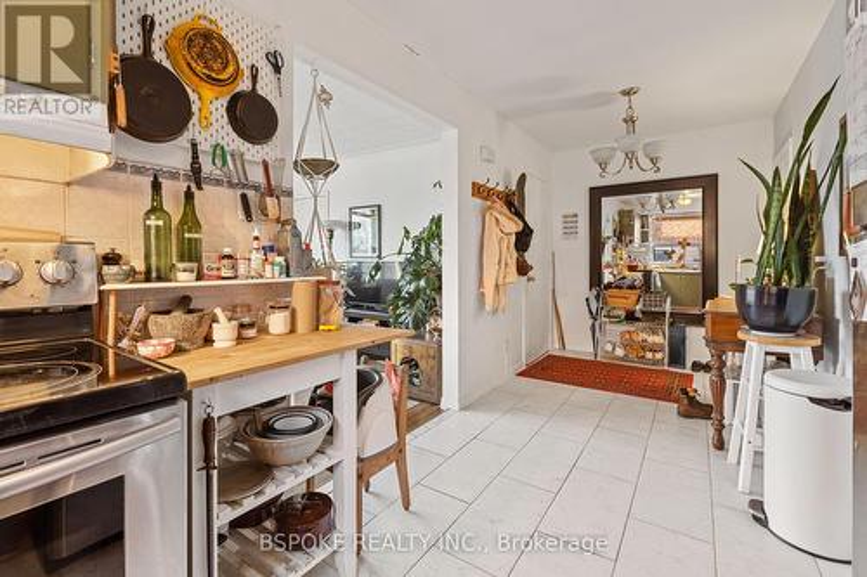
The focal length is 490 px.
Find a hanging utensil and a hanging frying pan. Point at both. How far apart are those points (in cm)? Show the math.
Hanging utensil: at (210, 482), depth ≈ 121.8 cm
Hanging frying pan: at (153, 94), depth ≈ 147.9 cm
Gap in the image plane ≈ 111.8 cm
Depth gap = 147.9 − 121.8 = 26.1 cm
Straight-line distance = √(gap in the image plane² + depth gap²) = √(111.8² + 26.1²) = 114.8 cm
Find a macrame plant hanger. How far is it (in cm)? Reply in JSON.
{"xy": [318, 165], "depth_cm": 205.0}
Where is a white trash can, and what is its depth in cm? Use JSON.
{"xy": [808, 461], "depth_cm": 171.1}
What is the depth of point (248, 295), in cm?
178.0
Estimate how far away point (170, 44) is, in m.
1.531
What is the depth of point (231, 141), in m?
1.705
